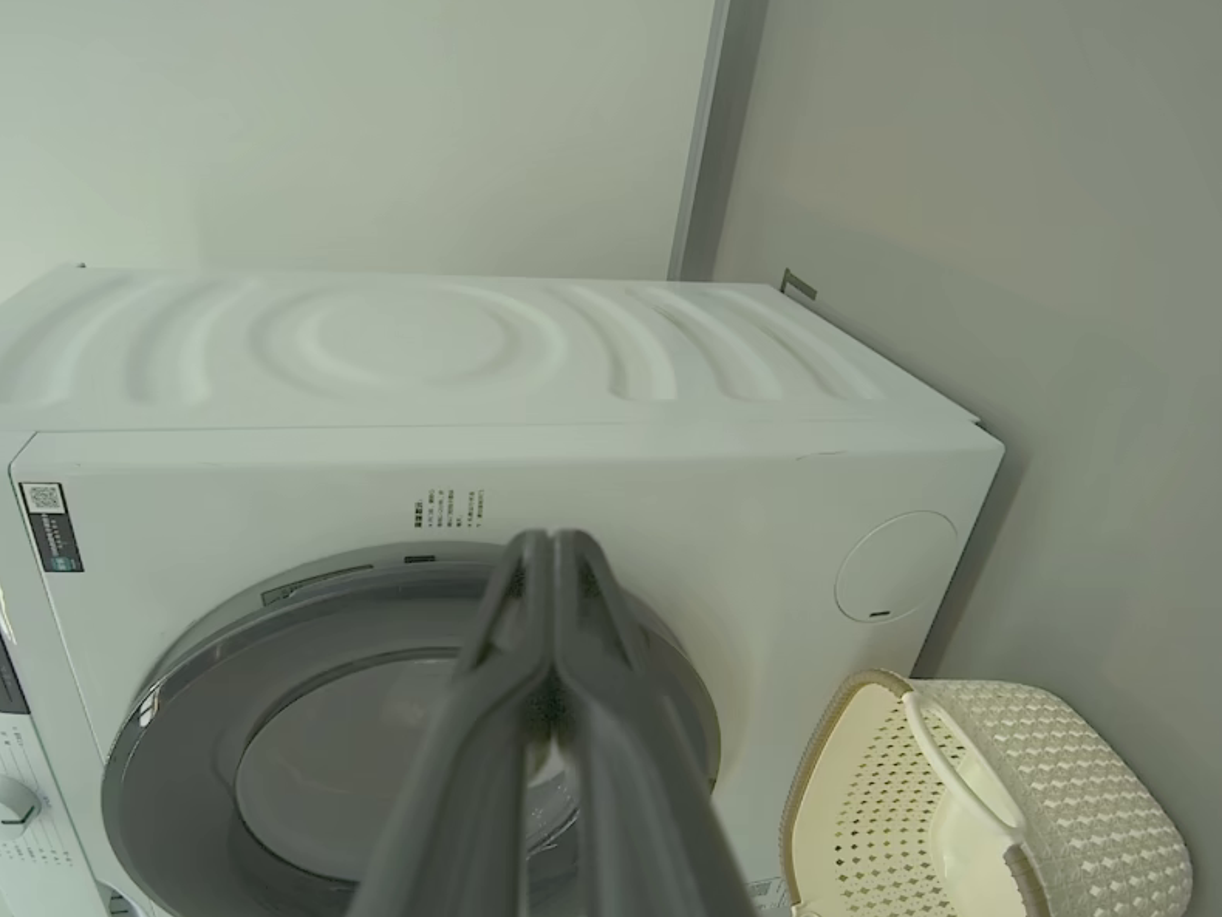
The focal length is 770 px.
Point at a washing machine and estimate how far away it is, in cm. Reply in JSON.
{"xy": [178, 498], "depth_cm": 41.8}
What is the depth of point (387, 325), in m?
0.610
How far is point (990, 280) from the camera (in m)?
0.589
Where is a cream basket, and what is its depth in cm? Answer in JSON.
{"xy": [901, 851], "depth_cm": 59.2}
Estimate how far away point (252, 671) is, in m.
0.461
